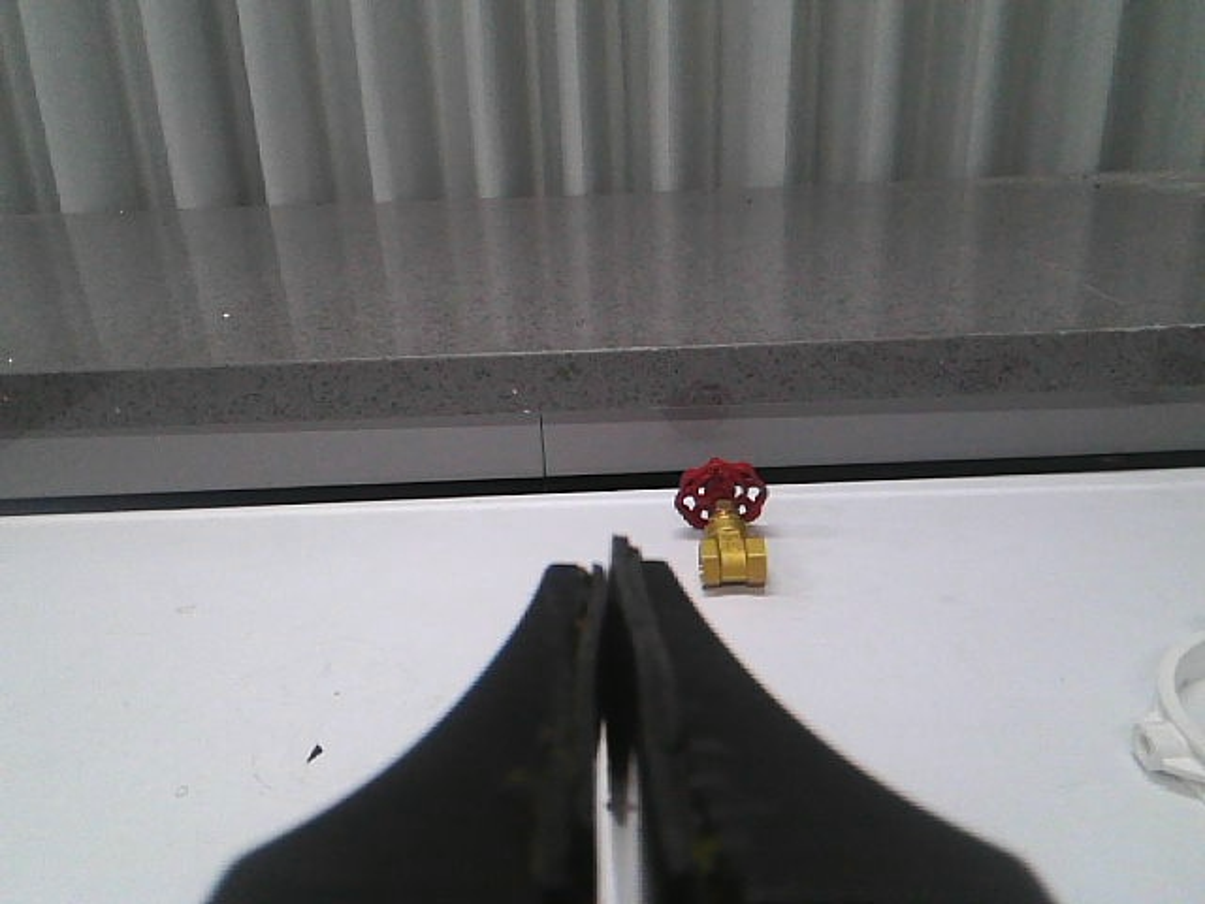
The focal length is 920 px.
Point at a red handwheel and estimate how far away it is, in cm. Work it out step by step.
Pixel: (712, 481)
Edges: (676, 498), (765, 484)
Apparent size = sqrt((765 - 676)^2 + (498 - 484)^2) = 90 px
Actual size: about 5.1 cm
Distance from the camera = focal length * actual size / apparent size = 920 * 5.1 / 90 = 52.1 cm
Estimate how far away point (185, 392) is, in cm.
57.5
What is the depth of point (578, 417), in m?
0.59
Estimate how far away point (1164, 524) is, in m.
0.51
